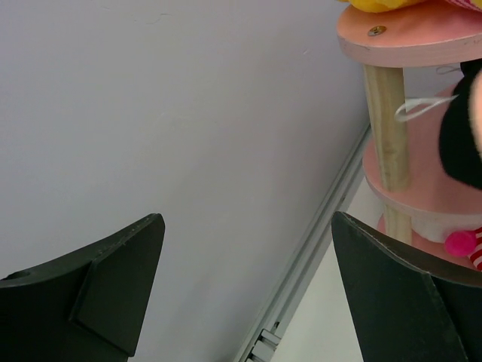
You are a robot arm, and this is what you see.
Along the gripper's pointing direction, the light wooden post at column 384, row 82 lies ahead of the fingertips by 12.5 centimetres.
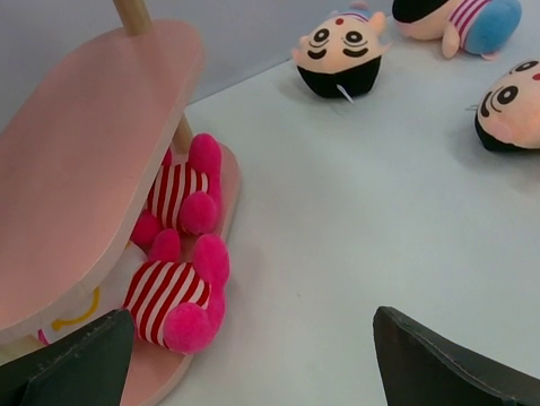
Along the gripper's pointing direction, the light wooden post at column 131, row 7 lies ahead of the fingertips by 41.4 centimetres.
